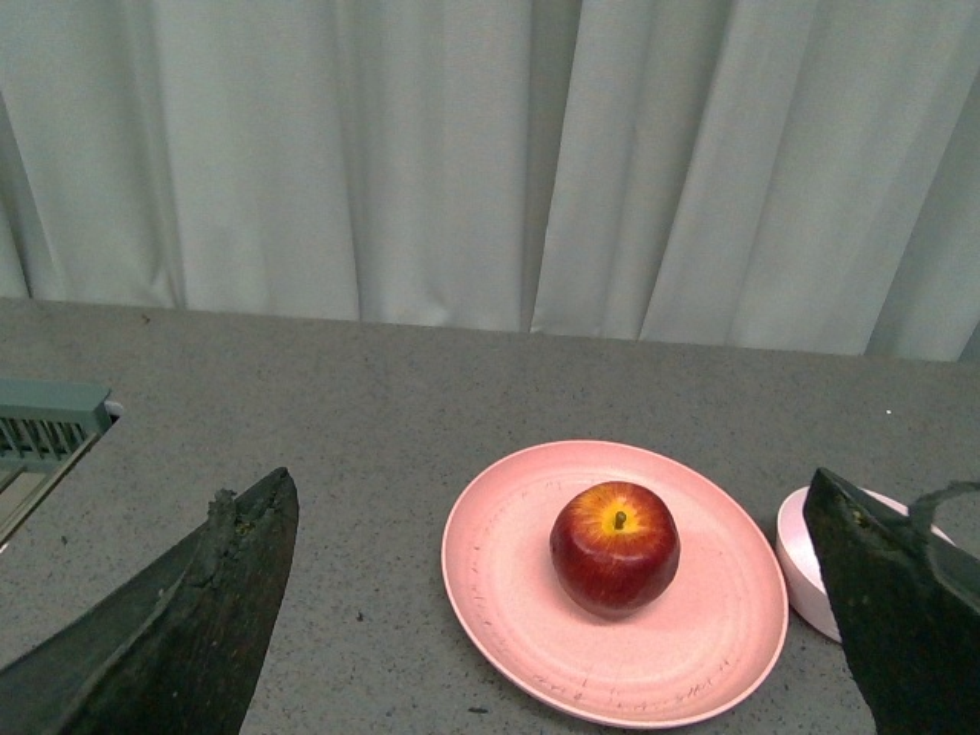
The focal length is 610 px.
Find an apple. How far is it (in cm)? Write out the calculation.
Position in the image: (614, 535)
Opposite edges: (583, 491), (647, 603)
Apparent size = √((647 − 583)² + (603 − 491)²) = 129 px
True size ≈ 7.5 cm
Distance from the camera = focal length × true size / apparent size = 610 × 7.5 / 129 = 35.5 cm
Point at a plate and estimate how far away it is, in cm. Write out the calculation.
Position in the image: (676, 665)
Opposite edges: (447, 521), (781, 646)
Apparent size = √((781 − 447)² + (646 − 521)²) = 357 px
True size ≈ 22.2 cm
Distance from the camera = focal length × true size / apparent size = 610 × 22.2 / 357 = 37.9 cm
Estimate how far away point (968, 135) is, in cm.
59.5
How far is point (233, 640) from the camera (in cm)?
7.9
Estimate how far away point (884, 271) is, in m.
0.66
